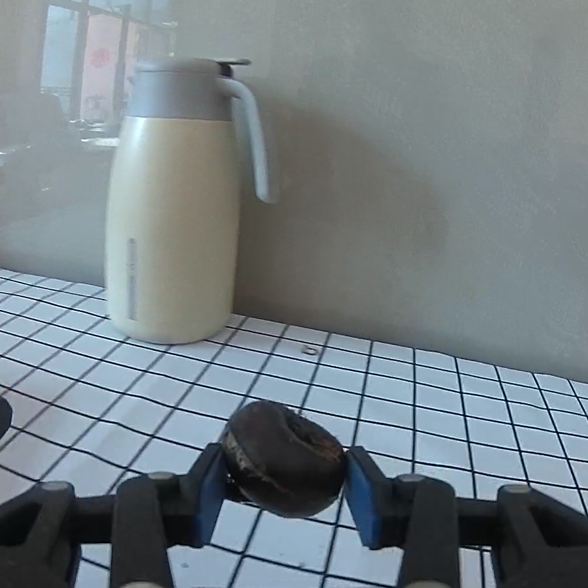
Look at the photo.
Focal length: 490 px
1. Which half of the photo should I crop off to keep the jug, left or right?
right
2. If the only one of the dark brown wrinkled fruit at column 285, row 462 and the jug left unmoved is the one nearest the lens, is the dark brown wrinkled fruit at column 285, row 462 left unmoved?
yes
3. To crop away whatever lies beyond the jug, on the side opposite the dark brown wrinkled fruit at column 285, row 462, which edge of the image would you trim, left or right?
left
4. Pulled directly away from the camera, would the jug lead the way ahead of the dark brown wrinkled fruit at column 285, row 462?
yes
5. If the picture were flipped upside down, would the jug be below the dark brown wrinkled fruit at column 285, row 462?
yes
